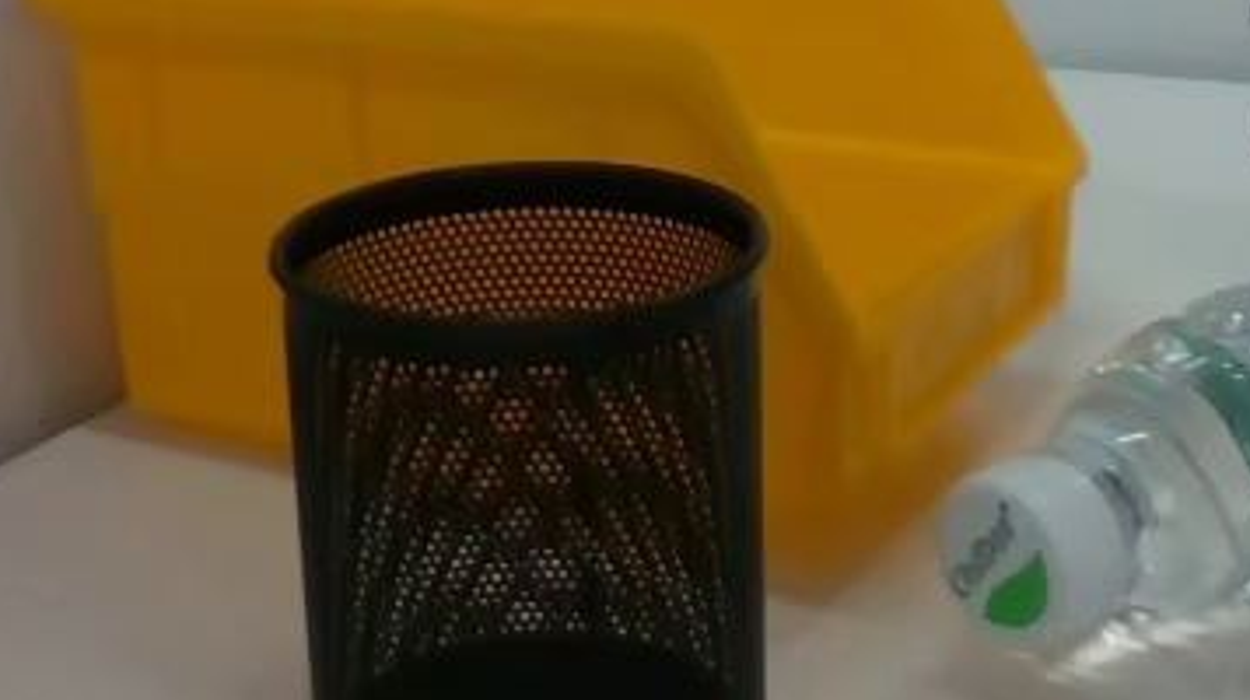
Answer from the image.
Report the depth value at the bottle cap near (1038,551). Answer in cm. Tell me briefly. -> Measured from the camera, the bottle cap near (1038,551) is 38.0 centimetres away.
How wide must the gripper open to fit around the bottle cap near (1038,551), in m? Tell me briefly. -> From the image, the width of the bottle cap near (1038,551) is estimated at 0.032 metres.
